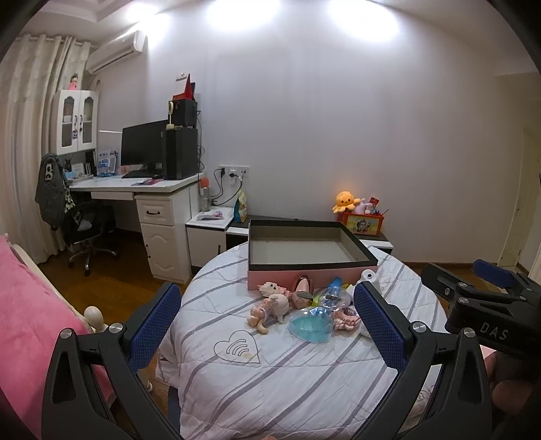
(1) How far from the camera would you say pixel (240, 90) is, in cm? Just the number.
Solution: 138.8
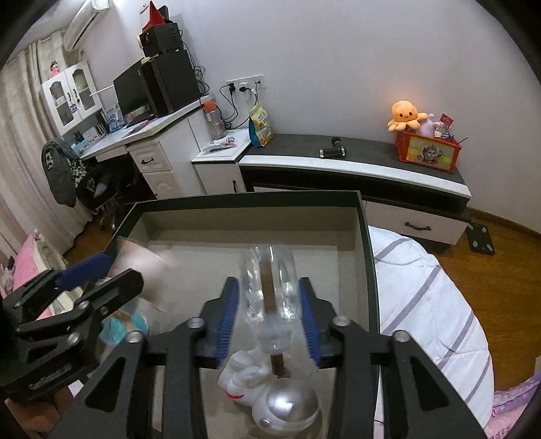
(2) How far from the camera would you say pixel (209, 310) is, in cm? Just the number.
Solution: 9.0
